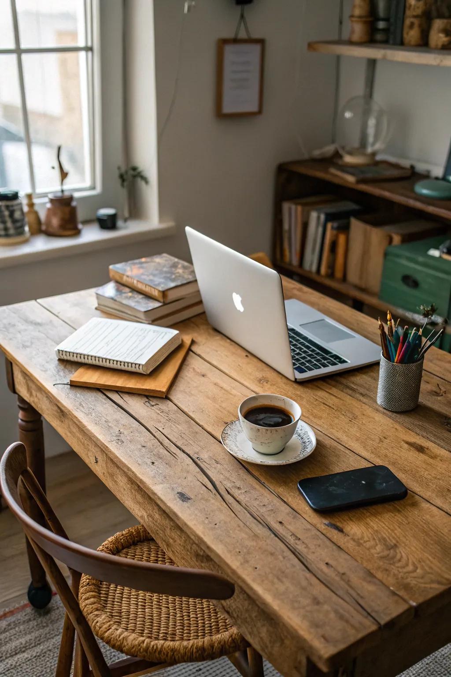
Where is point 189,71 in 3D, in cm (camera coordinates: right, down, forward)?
(-13, -95, 242)

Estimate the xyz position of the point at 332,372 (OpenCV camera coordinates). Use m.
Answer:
(0.24, 0.08, 1.55)

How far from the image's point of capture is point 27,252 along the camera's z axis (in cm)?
227

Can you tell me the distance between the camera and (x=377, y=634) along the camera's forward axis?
2.95ft

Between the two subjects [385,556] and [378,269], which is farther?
[378,269]

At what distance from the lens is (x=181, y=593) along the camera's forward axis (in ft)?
3.25

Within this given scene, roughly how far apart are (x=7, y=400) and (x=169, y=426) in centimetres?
128

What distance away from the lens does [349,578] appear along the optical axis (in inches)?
38.6

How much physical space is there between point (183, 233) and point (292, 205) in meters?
0.46

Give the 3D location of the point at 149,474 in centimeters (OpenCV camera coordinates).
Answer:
(-13, 24, 120)

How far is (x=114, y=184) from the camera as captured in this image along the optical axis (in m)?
2.62

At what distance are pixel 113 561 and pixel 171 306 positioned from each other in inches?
36.4

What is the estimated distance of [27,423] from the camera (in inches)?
68.8

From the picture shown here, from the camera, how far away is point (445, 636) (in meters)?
1.09

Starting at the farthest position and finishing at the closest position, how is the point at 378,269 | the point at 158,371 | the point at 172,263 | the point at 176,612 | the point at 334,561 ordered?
the point at 378,269 → the point at 172,263 → the point at 158,371 → the point at 176,612 → the point at 334,561

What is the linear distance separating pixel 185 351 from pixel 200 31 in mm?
1334

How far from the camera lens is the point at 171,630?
1.26m

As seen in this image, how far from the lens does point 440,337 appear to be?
2387 millimetres

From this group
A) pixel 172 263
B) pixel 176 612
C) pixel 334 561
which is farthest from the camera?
pixel 172 263

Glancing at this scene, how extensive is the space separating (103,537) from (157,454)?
108 centimetres

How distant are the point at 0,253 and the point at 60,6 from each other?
858 millimetres

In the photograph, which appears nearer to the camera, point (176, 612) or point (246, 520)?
point (246, 520)

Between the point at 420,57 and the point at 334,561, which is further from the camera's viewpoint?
the point at 420,57
